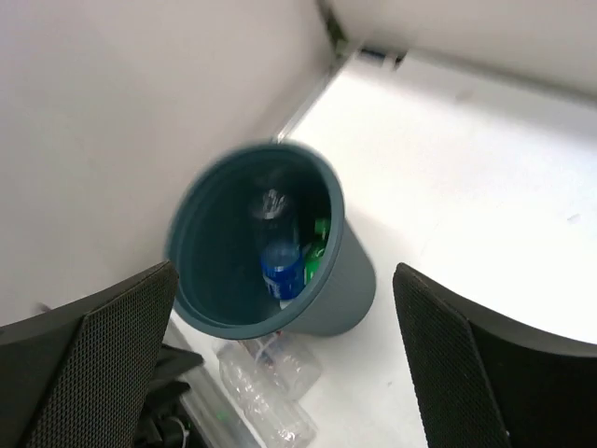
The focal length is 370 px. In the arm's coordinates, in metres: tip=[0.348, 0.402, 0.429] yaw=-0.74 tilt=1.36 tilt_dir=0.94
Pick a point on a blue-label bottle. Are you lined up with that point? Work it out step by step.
Blue-label bottle: pixel (280, 273)
Spot straight below the gripper: (434, 364)
Gap right in the image ≈ -0.174 m
Gap up in the image ≈ 0.118 m
Image right, in the arm's axes = (cos(yaw), sin(yaw)) = (cos(-0.74), sin(-0.74)) = (0.738, -0.674)
Image up, in the arm's axes = (-sin(yaw), cos(yaw)) = (0.674, 0.738)
Move = gap right · image right + gap up · image up = -0.174 · (0.738, -0.674) + 0.118 · (0.674, 0.738) = (-0.049, 0.204) m
Goal = tip + move = (0.348, 0.402) + (-0.049, 0.204) = (0.299, 0.606) m
Distance to move = √((-0.049)² + 0.204²) = 0.210 m
Lined up (within 0.02 m)? 0.210 ≥ 0.02, so no
